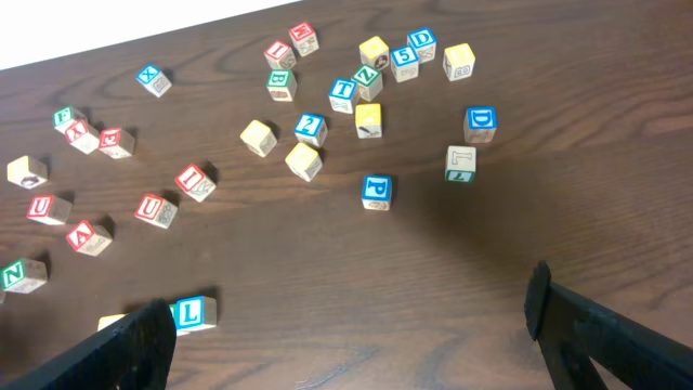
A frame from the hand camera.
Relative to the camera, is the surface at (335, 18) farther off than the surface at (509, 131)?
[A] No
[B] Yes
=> B
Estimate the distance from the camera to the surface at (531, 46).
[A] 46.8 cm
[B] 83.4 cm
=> A
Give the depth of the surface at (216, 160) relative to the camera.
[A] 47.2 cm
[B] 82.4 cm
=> A
